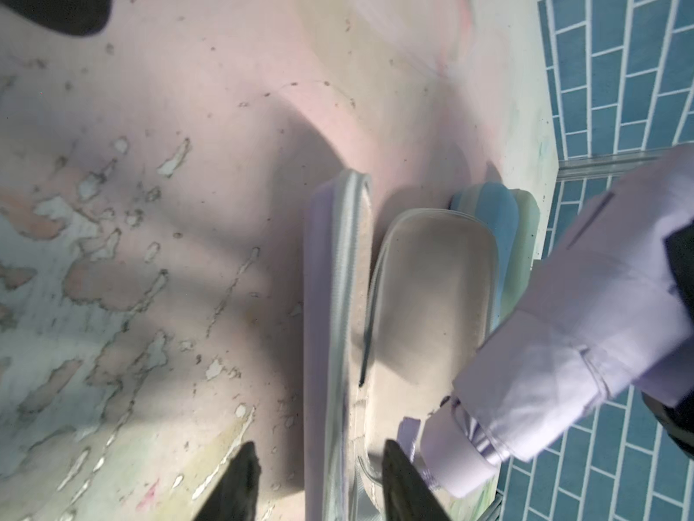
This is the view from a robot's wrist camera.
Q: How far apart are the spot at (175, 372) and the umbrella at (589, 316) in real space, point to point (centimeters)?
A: approximately 16.9 centimeters
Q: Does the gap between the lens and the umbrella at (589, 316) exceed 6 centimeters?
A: yes
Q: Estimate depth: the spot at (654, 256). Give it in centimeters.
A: approximately 12.7 centimeters
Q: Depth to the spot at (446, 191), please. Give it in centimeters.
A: approximately 27.2 centimeters
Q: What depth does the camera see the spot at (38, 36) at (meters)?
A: approximately 0.072 meters
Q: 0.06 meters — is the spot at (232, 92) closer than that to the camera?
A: no
